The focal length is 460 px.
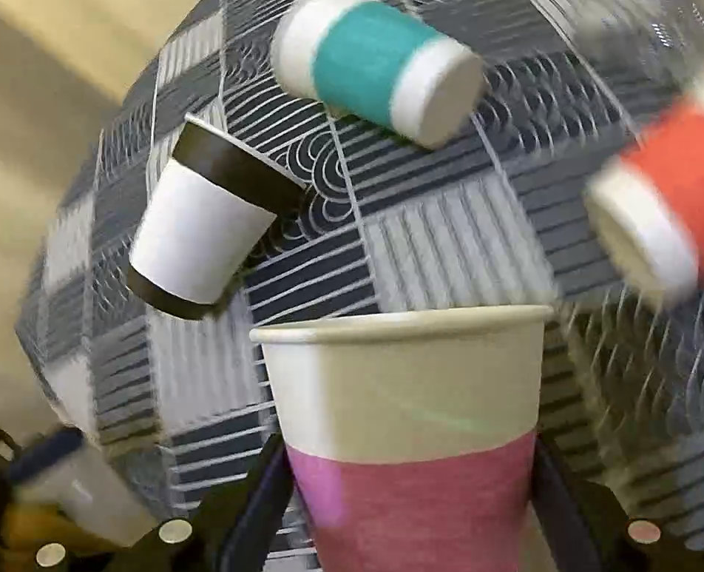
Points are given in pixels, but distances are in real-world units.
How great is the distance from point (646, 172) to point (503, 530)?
0.118m

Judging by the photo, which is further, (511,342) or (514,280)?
(514,280)

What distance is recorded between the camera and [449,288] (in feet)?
0.638

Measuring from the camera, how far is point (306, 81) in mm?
204

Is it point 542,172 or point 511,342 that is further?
point 542,172

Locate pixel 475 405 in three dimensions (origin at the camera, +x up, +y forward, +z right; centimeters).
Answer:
(-2.2, 8.1, 2.3)

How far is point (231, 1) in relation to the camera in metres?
0.355

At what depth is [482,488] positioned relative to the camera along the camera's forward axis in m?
0.085

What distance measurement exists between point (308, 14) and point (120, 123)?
0.847 feet

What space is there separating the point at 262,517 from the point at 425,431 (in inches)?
1.66

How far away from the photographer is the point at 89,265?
1.033ft

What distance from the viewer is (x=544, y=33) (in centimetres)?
21.4

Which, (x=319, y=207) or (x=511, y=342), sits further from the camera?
(x=319, y=207)

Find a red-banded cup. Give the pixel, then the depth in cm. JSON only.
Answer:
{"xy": [699, 189], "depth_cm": 11.1}

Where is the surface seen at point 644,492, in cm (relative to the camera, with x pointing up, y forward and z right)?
(-7.9, 13.6, 11.2)

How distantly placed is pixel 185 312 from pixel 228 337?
0.027 m

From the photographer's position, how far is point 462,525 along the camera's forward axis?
0.086m

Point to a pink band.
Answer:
(413, 483)

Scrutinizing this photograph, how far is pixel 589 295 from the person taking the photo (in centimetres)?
16.9
